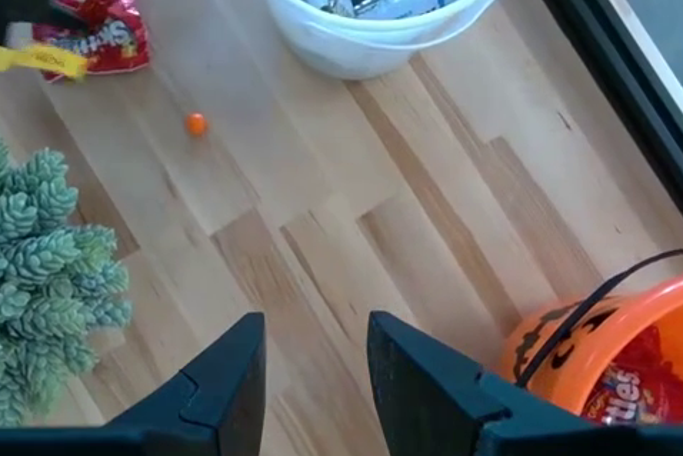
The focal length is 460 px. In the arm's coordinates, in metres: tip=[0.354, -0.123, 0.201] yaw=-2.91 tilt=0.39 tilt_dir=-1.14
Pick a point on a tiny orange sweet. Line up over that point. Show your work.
Tiny orange sweet: at (196, 125)
Going straight down, the gripper lands at: (320, 284)
Error right in the image ≈ -0.084 m
Error up in the image ≈ 0.108 m
Image right, in the arm's axes = (cos(yaw), sin(yaw)) = (cos(-2.91), sin(-2.91)) = (-0.973, -0.230)
Image up, in the arm's axes = (-sin(yaw), cos(yaw)) = (0.230, -0.973)
Move = error right · image right + error up · image up = -0.084 · (-0.973, -0.230) + 0.108 · (0.230, -0.973) = (0.107, -0.086) m
Goal = tip + move = (0.354, -0.123) + (0.107, -0.086) = (0.461, -0.209) m
Distance to move = √(0.107² + (-0.086)²) = 0.137 m
Lined up before the move (within 0.02 m)? 0.137 ≥ 0.02, so no
